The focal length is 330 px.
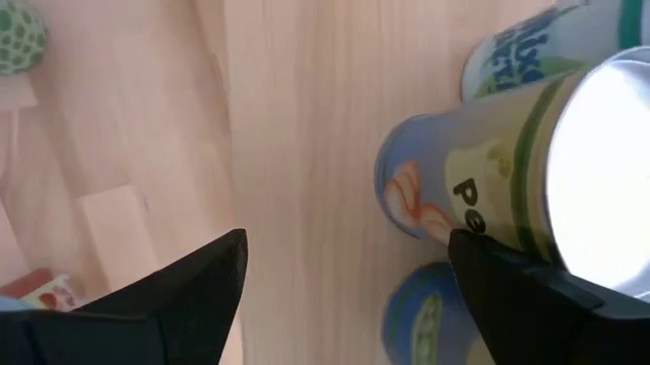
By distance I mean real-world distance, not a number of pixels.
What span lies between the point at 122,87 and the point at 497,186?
290 mm

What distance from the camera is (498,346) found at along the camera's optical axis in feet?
0.274

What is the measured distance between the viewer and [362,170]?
166 mm

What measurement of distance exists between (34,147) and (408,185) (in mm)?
291

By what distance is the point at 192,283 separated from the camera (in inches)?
2.73

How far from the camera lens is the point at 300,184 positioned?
0.159m

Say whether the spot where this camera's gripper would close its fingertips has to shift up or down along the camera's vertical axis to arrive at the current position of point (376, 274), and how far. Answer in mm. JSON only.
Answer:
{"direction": "down", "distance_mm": 28}

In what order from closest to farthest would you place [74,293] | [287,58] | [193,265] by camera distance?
[193,265]
[287,58]
[74,293]

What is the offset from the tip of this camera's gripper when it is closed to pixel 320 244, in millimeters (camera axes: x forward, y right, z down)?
(54, -11, 11)

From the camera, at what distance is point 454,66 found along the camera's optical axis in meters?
0.176

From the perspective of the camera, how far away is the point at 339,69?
16.2 centimetres

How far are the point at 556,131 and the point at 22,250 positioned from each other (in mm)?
350

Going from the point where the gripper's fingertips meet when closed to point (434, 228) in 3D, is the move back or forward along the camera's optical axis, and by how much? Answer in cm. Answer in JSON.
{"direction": "forward", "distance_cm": 2.1}

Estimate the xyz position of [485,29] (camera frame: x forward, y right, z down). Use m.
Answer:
(0.180, 0.090, -0.085)

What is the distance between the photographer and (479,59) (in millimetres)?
167

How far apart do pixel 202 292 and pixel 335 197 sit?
0.320 feet

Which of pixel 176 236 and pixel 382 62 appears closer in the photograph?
pixel 382 62

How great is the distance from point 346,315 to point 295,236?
0.049 metres

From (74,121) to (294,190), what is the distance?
0.722 ft

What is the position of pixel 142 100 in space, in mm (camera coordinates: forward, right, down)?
(275, -150, -70)

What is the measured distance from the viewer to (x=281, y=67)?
0.509 ft

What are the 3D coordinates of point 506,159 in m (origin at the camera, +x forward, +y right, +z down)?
(0.090, 0.050, -0.007)

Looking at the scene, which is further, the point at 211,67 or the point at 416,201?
the point at 211,67

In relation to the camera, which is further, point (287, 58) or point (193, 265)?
point (287, 58)

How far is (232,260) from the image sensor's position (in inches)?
3.57

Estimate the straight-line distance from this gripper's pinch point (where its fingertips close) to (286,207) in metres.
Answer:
0.057

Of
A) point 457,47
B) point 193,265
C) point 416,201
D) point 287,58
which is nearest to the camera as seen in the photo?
point 193,265
